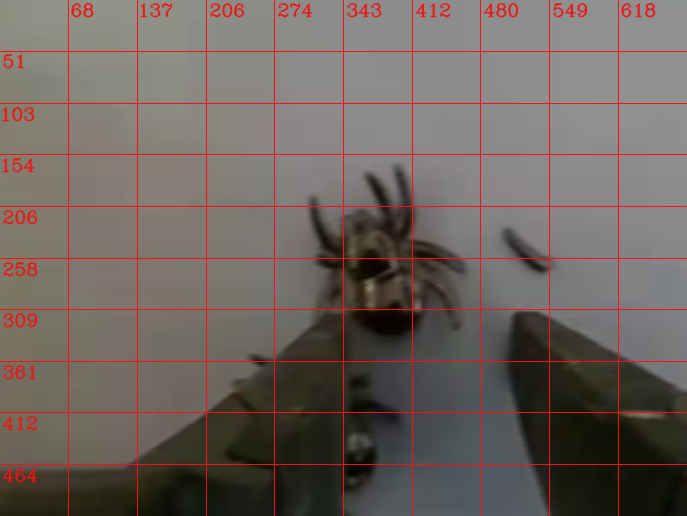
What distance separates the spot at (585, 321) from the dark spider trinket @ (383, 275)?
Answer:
37 mm
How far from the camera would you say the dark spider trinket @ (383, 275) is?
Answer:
111 mm
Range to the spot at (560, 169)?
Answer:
113 mm
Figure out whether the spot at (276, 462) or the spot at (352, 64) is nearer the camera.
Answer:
The spot at (276, 462)
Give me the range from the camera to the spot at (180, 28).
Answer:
124 mm
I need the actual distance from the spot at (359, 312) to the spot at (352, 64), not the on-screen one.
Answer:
47 mm
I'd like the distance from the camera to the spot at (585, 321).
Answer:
110 mm
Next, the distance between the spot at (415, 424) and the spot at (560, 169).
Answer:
53 mm
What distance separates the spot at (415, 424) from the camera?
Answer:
112 mm
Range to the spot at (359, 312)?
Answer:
111 mm
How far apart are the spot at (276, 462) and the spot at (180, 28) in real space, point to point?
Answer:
94 mm
